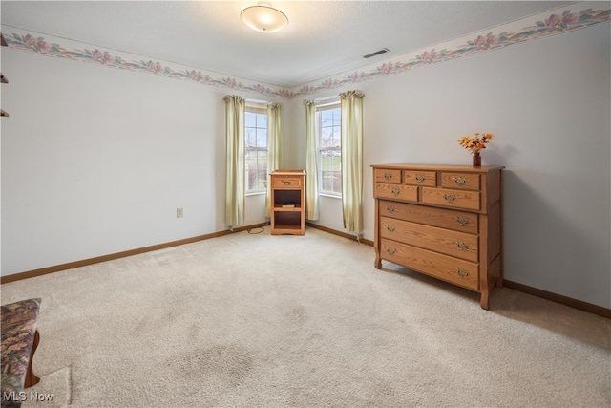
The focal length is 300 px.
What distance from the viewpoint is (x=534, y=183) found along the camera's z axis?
2498 mm

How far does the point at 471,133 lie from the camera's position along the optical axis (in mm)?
2875

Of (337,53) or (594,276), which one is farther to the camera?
(337,53)

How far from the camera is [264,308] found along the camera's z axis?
234 centimetres

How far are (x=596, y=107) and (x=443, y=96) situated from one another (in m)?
1.20

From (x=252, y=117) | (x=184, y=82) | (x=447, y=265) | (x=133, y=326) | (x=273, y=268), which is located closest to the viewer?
(x=133, y=326)

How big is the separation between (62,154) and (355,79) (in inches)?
134

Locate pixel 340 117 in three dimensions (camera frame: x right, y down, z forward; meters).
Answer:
(0.49, -1.23, 4.24)

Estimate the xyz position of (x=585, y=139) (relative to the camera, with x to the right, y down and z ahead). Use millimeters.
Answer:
(2097, -486, 2246)

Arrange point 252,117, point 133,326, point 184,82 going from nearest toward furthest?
point 133,326
point 184,82
point 252,117

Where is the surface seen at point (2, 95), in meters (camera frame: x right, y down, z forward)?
(-2.69, -0.97, 2.67)

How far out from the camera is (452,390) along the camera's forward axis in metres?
1.52

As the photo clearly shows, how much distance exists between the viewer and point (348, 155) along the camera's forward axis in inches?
159

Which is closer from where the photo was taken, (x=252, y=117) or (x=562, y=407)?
(x=562, y=407)

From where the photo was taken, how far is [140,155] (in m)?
3.53

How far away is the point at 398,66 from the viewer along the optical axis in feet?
11.2

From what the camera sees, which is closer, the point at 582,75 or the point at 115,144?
the point at 582,75

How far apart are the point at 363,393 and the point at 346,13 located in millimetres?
2666

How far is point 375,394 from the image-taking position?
1.49 m

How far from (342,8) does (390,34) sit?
0.73 metres

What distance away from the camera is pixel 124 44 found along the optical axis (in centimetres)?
310

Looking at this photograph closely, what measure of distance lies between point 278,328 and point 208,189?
8.67ft

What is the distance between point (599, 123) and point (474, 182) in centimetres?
95
